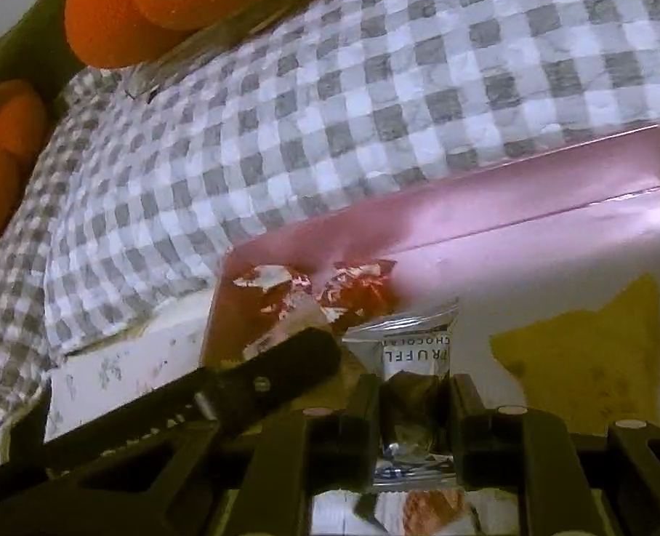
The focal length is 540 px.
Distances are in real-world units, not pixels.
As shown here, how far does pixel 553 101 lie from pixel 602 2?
6.3cm

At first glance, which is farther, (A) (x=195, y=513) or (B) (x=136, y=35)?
(B) (x=136, y=35)

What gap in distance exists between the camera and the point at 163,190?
14.07 inches

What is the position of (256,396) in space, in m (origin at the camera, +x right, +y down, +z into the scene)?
(-0.021, 0.035, 0.145)

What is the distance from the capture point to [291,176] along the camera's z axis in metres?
0.310

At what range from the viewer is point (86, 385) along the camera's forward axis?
0.419 meters

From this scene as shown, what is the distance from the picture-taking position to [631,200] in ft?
0.756

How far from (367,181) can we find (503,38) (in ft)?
0.347

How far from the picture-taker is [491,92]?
0.250m

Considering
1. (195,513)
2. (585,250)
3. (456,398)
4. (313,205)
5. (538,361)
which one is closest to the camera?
(195,513)

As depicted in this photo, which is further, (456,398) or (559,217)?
(559,217)

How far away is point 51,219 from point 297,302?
37.3cm

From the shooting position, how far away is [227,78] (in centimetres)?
37.1

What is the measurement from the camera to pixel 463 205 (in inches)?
10.49

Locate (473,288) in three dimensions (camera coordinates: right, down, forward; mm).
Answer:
(71, 10, 263)

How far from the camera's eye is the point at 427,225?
11.06 inches

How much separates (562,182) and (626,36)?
0.270 feet

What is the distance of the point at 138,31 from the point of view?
1.185ft

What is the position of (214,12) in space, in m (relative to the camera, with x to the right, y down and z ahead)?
(-0.085, -0.176, 0.341)

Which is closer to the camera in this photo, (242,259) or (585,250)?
(585,250)

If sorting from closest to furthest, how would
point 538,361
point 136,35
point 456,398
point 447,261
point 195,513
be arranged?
1. point 195,513
2. point 456,398
3. point 538,361
4. point 447,261
5. point 136,35

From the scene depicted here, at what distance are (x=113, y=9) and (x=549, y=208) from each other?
0.332m

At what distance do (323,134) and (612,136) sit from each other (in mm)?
156
